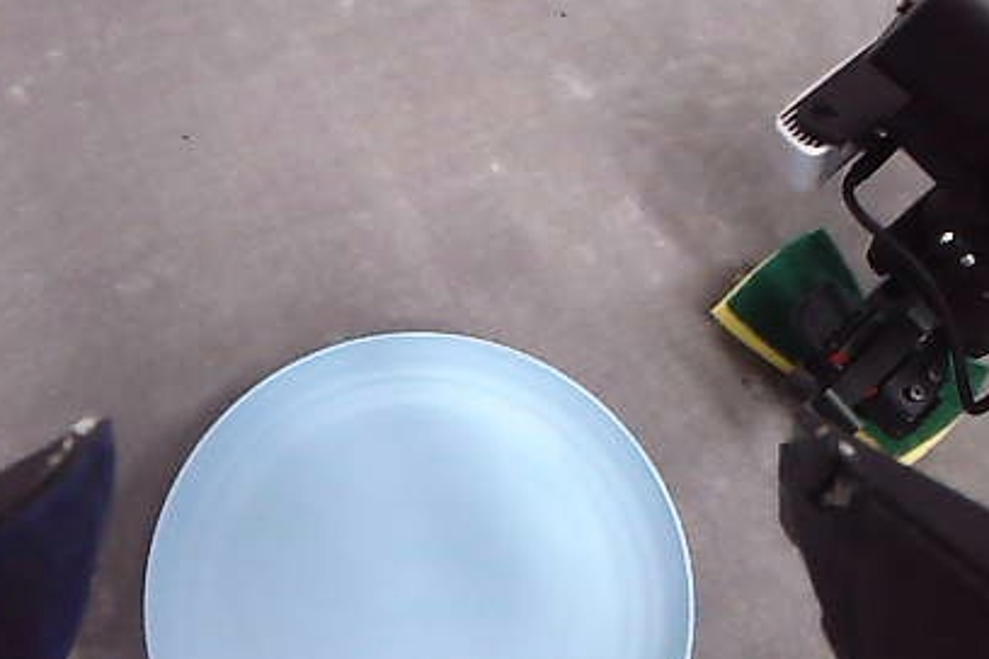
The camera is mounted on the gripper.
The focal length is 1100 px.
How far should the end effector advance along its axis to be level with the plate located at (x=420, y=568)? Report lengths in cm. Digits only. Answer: 24.1
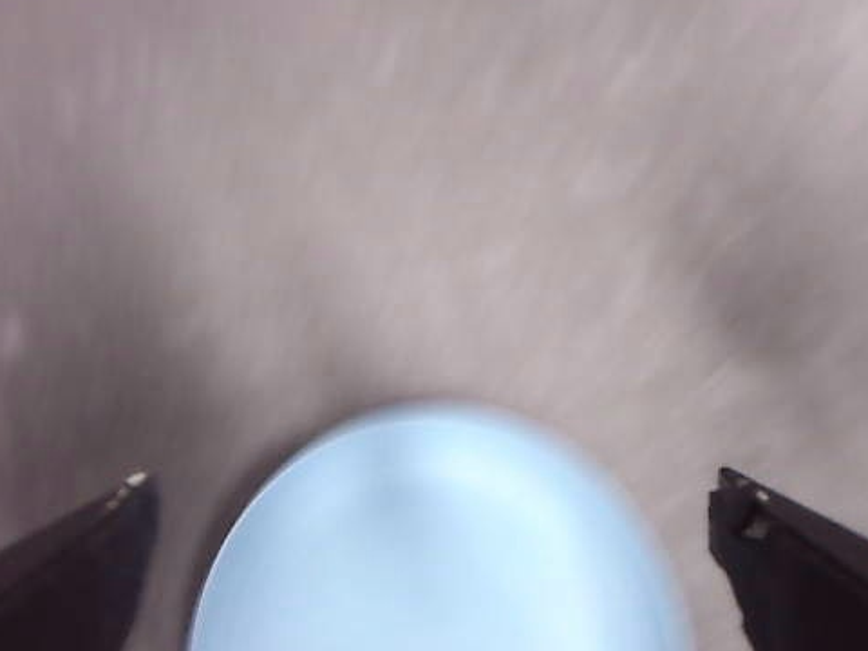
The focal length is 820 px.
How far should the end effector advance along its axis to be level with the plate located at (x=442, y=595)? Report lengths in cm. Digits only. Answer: 17.4
